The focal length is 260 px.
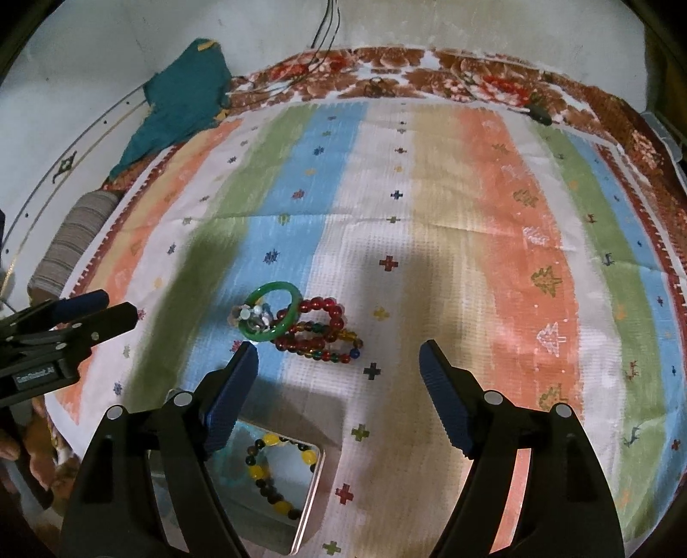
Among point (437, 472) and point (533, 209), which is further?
point (533, 209)

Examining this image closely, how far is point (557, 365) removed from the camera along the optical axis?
190 millimetres

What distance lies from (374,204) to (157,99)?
1038mm

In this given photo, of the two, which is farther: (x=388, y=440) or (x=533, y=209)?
(x=533, y=209)

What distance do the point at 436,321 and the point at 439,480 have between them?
14.9 centimetres

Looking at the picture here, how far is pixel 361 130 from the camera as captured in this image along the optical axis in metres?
0.438

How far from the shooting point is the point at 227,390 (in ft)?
0.269

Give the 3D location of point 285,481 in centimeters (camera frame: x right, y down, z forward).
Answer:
(-5.0, 17.6, 17.8)

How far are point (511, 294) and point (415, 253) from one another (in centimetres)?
11.6

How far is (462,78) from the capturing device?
1.659ft

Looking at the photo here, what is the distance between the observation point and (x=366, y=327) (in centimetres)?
24.7

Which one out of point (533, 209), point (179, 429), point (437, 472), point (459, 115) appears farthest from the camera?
point (459, 115)

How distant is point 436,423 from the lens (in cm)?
19.0

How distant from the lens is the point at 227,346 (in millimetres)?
262

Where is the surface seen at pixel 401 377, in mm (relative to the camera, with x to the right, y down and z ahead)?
(52, 85, 217)

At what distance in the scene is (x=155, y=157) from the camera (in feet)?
1.996

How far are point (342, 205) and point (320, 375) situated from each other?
0.702 ft
